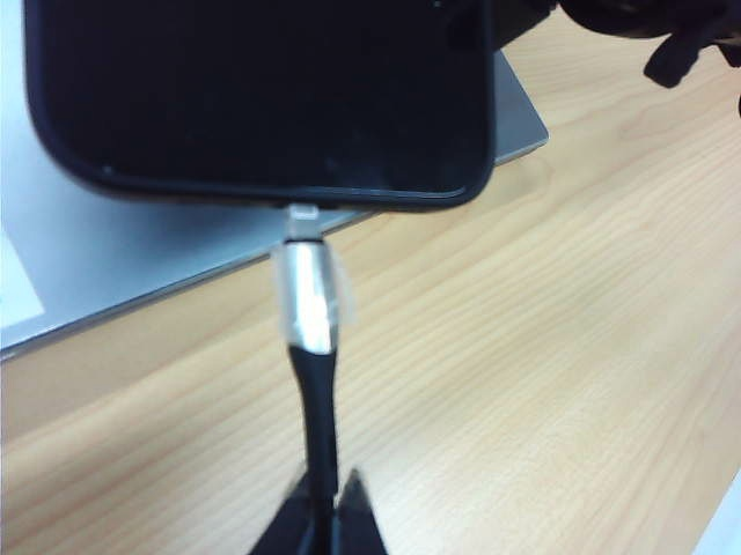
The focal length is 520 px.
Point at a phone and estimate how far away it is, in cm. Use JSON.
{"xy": [261, 100], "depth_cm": 8.5}
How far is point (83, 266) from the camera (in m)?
0.13
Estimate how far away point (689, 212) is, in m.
0.35
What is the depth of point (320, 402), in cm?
8.8
